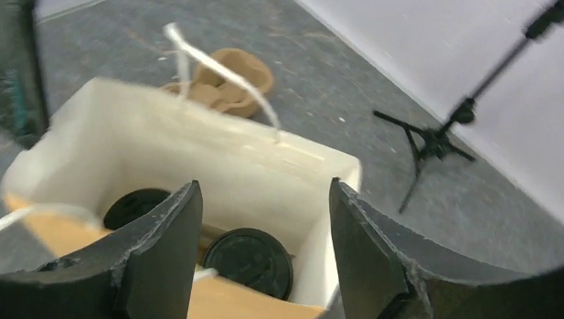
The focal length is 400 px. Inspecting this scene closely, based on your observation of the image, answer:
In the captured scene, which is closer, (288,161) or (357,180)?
(357,180)

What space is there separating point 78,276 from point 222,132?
25.6 centimetres

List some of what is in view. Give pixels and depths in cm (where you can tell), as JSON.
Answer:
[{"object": "lids", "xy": [134, 207]}, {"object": "carrier", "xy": [227, 76]}, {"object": "bag", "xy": [186, 145], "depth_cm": 34.1}]

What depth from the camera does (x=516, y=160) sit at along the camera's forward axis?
67.0cm

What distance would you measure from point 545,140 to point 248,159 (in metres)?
0.525

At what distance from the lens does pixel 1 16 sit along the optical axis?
0.192 metres

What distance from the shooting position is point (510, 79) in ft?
2.017

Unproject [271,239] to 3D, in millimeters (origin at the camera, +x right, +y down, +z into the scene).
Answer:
(-11, 78, 390)

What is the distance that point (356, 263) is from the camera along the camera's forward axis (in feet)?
0.355

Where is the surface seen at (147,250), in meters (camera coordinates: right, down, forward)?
(-0.029, 0.019, 0.084)

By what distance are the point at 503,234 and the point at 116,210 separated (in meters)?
0.556

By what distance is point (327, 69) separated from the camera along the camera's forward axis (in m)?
0.731

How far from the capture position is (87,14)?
2.263 ft

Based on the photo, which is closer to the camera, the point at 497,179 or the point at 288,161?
the point at 288,161

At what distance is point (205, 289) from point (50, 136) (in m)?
0.152

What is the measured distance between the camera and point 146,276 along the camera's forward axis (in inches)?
3.28

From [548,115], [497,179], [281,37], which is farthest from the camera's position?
[281,37]

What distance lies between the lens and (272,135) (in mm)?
306
